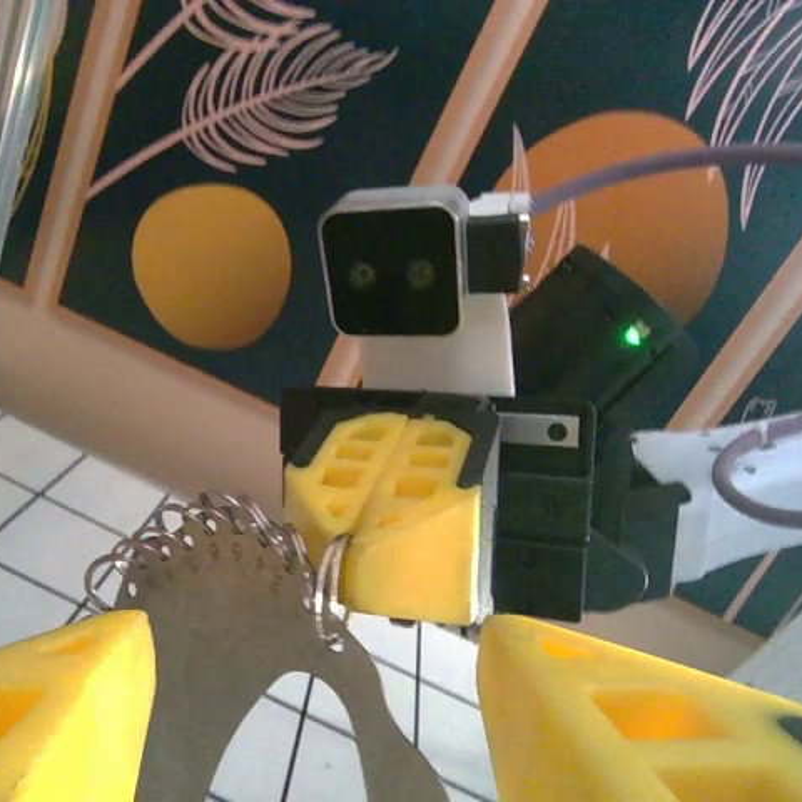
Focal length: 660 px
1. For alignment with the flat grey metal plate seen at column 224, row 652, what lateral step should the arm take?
left by 0.7 inches
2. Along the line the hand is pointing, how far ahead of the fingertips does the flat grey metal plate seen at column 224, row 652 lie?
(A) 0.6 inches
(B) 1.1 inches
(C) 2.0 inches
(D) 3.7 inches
B
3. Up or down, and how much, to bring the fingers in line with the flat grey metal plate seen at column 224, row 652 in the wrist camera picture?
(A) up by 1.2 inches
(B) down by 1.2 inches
B
